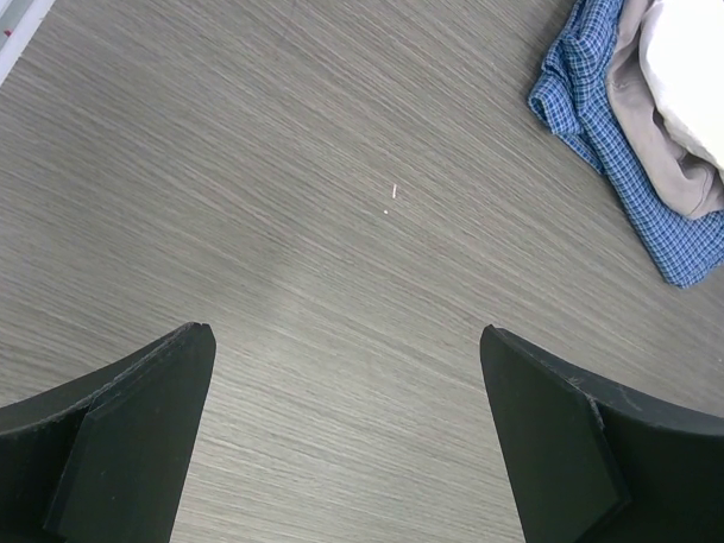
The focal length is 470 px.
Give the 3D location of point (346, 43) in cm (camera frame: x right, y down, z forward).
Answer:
(-1.1, -16.6, 33.9)

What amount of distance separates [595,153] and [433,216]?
0.592 ft

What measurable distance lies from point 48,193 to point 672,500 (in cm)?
31.3

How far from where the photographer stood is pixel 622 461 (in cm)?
7.3

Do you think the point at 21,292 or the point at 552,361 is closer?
the point at 552,361

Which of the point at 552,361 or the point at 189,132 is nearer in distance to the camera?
the point at 552,361

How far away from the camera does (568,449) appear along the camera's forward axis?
0.295 feet

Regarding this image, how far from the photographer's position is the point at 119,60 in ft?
0.92

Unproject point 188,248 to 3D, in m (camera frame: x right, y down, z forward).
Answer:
(-0.111, -0.014, 0.298)

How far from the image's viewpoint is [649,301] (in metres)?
0.47

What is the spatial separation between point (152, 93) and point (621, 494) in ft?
1.02

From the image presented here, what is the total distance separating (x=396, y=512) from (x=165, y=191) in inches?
11.44

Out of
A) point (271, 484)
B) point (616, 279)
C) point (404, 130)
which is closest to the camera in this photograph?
point (271, 484)

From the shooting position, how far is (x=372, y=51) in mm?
348

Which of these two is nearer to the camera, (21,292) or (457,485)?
(21,292)

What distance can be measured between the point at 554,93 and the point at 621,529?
384mm

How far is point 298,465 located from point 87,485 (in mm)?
272

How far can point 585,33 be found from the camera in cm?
36.7

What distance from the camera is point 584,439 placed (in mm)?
84

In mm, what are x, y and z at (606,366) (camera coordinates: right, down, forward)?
(237, 92, 450)

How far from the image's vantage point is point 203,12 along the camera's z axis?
300 millimetres

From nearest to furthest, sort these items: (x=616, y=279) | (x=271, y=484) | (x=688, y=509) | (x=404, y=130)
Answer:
(x=688, y=509) → (x=271, y=484) → (x=404, y=130) → (x=616, y=279)

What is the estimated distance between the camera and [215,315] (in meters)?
0.30
